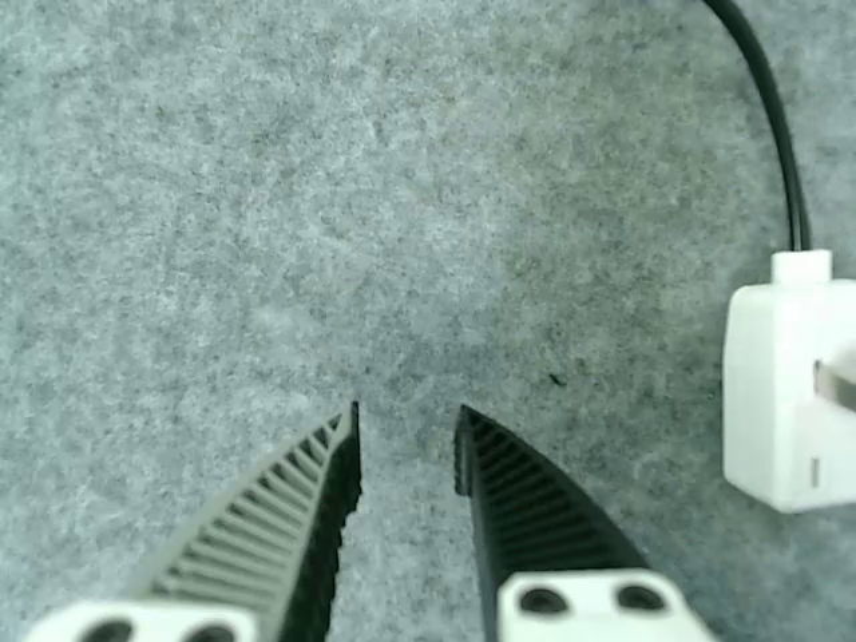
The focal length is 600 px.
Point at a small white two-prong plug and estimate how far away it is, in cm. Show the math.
Pixel: (789, 361)
Edges: (789, 252), (789, 511)
Span in the image = 511 − 252 = 259 px
Actual span ≈ 5.5 cm
Depth = focal length × actual span ÷ span in the image = 600 × 5.5 ÷ 259 = 12.7 cm
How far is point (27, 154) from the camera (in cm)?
14.9
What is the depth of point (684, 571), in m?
0.149
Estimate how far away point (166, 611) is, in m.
0.072
